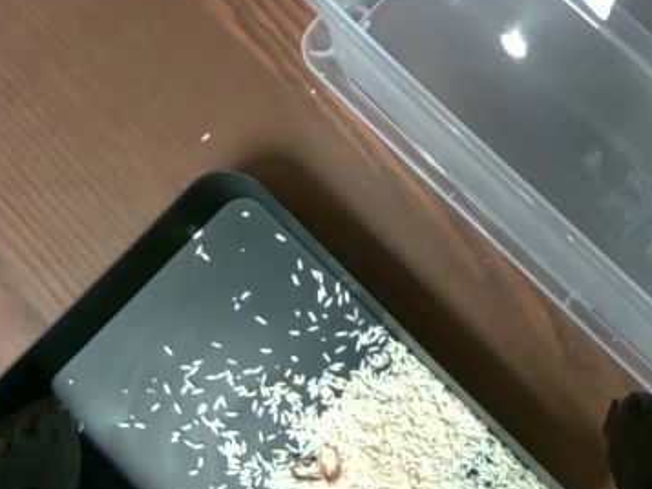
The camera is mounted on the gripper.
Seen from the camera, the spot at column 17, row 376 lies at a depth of 32.4 cm.
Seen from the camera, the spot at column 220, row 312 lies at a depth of 32.7 cm.
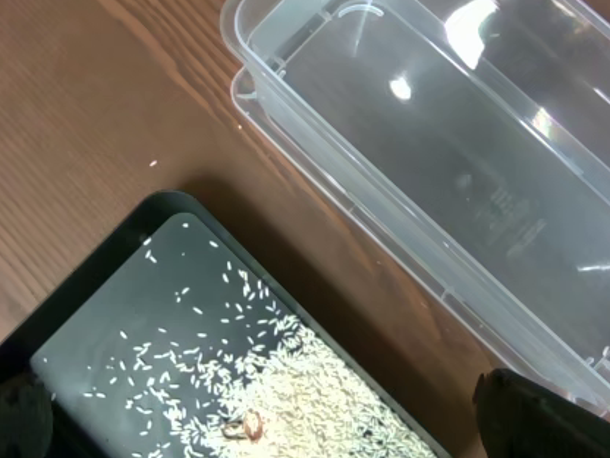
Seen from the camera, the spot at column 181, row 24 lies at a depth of 33.7 cm.
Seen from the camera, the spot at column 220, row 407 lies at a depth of 31.2 cm.
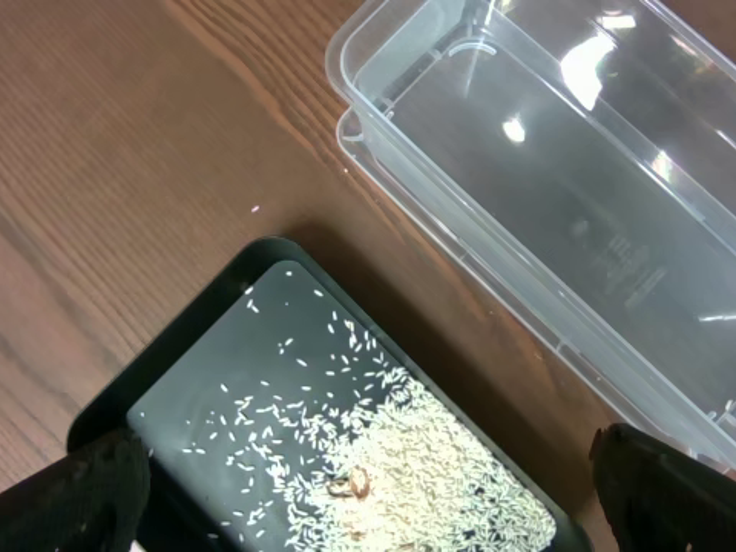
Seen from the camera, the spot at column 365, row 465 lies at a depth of 31.5 cm.
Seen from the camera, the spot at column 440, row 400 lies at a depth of 31.6 cm.
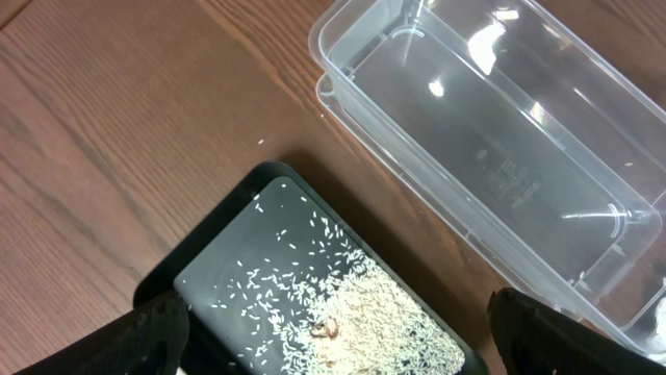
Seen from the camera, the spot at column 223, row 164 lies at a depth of 34.2 cm.
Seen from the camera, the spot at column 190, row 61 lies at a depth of 35.2 cm.
